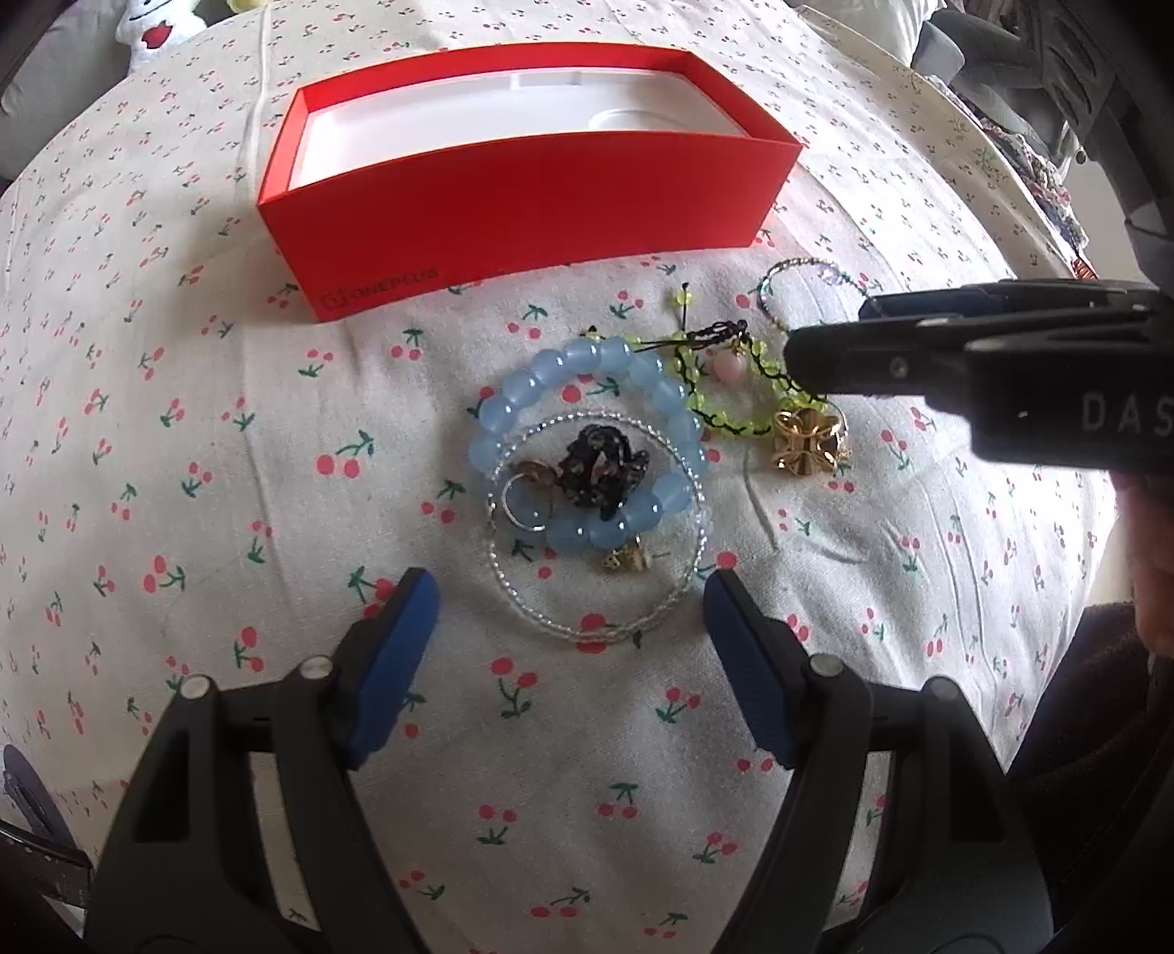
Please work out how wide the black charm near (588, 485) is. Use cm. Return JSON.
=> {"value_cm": 2.1}
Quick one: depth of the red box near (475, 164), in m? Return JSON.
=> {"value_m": 0.102}
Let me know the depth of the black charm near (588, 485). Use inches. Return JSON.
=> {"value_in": 4.7}
